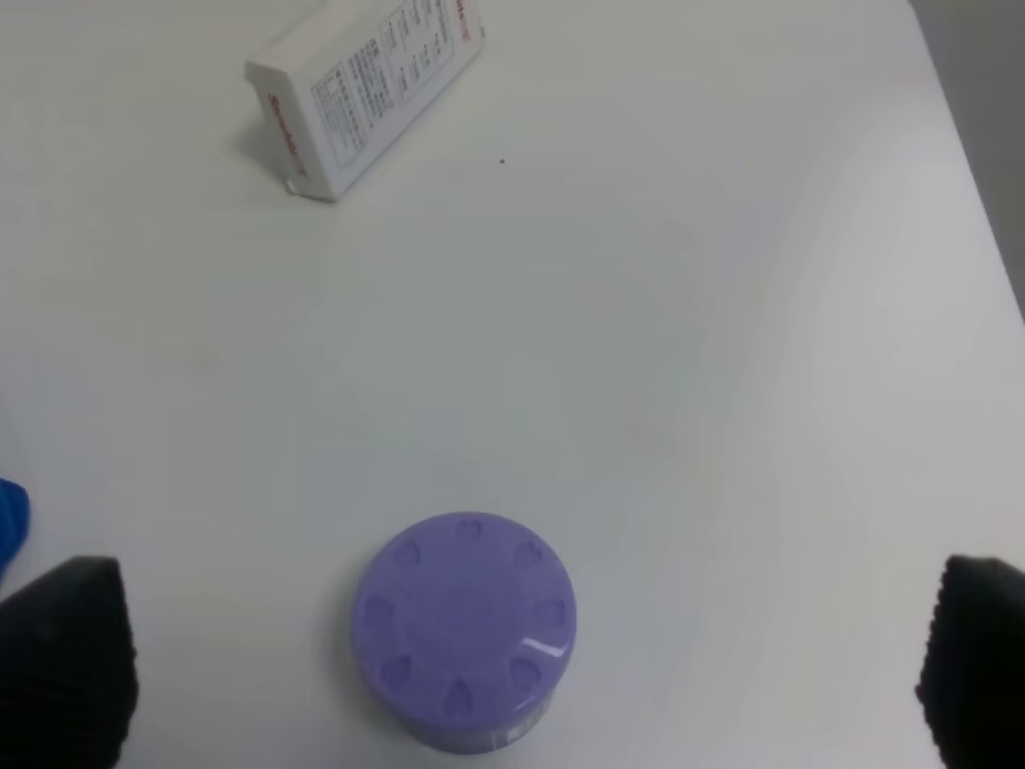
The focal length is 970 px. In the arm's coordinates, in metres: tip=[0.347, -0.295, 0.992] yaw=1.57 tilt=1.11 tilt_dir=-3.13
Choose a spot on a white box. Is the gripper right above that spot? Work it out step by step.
White box: at (365, 88)
Spot straight below the gripper: below the image
Offset right in the image ≈ -0.066 m
Offset up in the image ≈ 0.352 m
Image right, in the arm's axes = (cos(yaw), sin(yaw)) = (cos(1.57), sin(1.57)) = (0.001, 1.000)
Image up, in the arm's axes = (-sin(yaw), cos(yaw)) = (-1.000, 0.001)
Move = offset right × image right + offset up × image up = -0.066 × (0.001, 1.000) + 0.352 × (-1.000, 0.001) = (-0.352, -0.066) m
New position = tip + move = (0.347, -0.295) + (-0.352, -0.066) = (-0.005, -0.361) m
Distance to move = √((-0.352)² + (-0.066)²) = 0.358 m
Lined up (within 0.02 m)? 0.358 ≥ 0.02, so no
